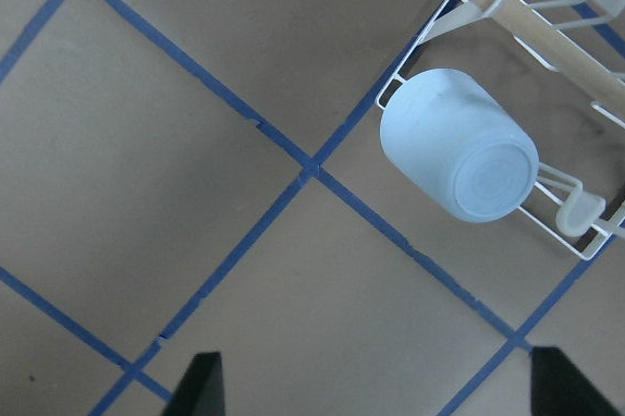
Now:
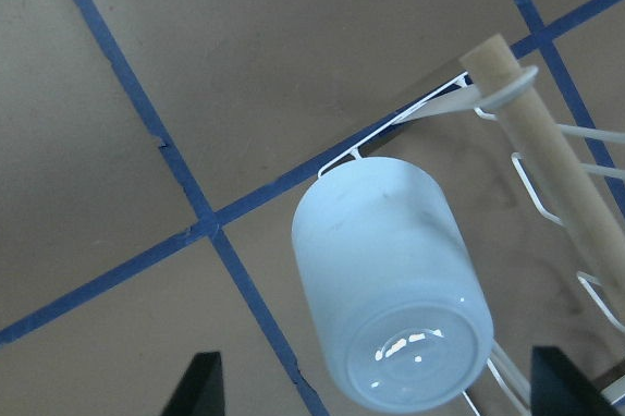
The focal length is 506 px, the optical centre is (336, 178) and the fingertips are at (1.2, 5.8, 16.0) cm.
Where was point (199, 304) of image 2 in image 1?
[325, 225]
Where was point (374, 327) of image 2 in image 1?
[464, 171]
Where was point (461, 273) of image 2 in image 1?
[506, 122]
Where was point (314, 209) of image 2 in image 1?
[395, 122]
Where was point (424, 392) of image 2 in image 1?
[505, 200]
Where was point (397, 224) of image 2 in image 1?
[455, 107]
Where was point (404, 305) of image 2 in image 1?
[478, 150]
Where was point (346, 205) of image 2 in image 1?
[416, 110]
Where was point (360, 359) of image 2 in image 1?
[462, 193]
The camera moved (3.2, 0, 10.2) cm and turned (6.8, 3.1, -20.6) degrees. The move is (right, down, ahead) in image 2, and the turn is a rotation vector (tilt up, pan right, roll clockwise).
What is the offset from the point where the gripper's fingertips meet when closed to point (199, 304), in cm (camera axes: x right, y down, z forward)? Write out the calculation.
Match in image 1: (325, 225)
Lens distortion: small
Corrected for the turn = (325, 225) rotated by (-6.8, -3.1, 20.6) degrees = (271, 273)
Parallax in x = 271 - 199 = 72 px
Pixels from centre = 271 - 336 = -65 px
Depth = (focal length · move right - pixels from centre · move ahead) / parallax = (506 · 3.2 - (-65) · 10.2) / 72 = (1619.2 - (-663)) / 72 = 2282.2 / 72 = 31.7 cm
Right of the camera = (x - centre x) · depth / focal length = (199 - 336) · 31.7 / 506 = -8.6 cm
Down from the camera = (y - centre y) · depth / focal length = (304 - 178) · 31.7 / 506 = 7.9 cm
Offset = (right, down, depth) - fingertips = (-8.6, 7.9, 31.7) - (1.2, 5.8, 16.0) = (-9.8, 2.1, 15.7) cm
Would closing now pinch that exact spot? no
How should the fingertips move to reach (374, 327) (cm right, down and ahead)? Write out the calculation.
Match in image 1: (464, 171)
Lens distortion: small
Corrected for the turn = (464, 171) rotated by (-6.8, -3.1, 20.6) degrees = (421, 270)
Parallax in y = 270 - 327 = -57 px
Pixels from centre = 270 - 178 = 92 px
Depth = (focal length · move down - pixels from centre · move ahead) / parallax = (506 · 0 - 92 · 10.2) / (-57) = (0 - 938.4) / (-57) = -938.4 / (-57) = 16.5 cm
Right of the camera = (x - centre x) · depth / focal length = (374 - 336) · 16.5 / 506 = 1.2 cm
Down from the camera = (y - centre y) · depth / focal length = (327 - 178) · 16.5 / 506 = 4.9 cm
Offset = (right, down, depth) - fingertips = (1.2, 4.9, 16.5) - (1.2, 5.8, 16.0) = (0.0, -0.9, 0.5) cm
Would closing now pinch that exact spot? maybe
